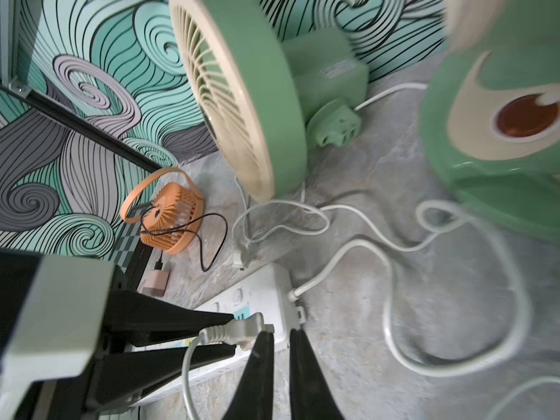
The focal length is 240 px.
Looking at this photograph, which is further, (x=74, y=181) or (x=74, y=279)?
(x=74, y=181)

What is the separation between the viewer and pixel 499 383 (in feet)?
0.502

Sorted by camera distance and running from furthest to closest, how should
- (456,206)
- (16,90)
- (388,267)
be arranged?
(16,90), (388,267), (456,206)

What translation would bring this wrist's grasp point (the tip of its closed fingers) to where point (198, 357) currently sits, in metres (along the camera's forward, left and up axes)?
(0.069, 0.056, -0.047)

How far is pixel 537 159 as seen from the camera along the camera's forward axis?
0.158m

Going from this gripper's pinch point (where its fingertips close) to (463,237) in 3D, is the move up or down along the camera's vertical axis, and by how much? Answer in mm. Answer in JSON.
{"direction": "up", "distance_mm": 29}

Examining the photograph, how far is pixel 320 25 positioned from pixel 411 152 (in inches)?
7.63

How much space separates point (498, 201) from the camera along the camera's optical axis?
167mm

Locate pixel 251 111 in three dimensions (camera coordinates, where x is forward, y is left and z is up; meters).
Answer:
(0.190, 0.023, 0.075)

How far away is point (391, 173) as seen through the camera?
10.07 inches

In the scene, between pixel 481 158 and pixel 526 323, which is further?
pixel 481 158

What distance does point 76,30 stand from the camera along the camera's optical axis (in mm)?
397

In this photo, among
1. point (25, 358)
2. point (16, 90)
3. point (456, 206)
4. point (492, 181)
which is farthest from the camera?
point (16, 90)

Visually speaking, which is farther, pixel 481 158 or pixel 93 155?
pixel 93 155

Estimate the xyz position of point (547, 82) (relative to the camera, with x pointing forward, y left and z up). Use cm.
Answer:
(16.1, -18.2, 8.1)

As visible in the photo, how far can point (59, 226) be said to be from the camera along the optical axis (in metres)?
0.611

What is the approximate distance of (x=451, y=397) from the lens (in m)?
0.164

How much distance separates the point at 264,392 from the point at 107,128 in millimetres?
813

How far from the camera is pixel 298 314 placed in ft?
0.840

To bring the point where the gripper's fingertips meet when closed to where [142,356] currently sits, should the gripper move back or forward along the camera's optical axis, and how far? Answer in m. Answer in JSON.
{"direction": "forward", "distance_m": 0.052}

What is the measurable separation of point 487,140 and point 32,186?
870 mm

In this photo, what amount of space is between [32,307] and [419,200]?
0.264 meters

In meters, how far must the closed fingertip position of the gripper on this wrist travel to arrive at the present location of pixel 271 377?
0.018

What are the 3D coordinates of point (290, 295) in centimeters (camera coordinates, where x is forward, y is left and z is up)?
(25.6, -1.2, -8.6)

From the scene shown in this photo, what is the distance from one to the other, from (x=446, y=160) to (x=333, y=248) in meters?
0.131

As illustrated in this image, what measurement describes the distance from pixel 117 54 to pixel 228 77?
0.389 meters

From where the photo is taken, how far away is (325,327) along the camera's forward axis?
0.781 feet
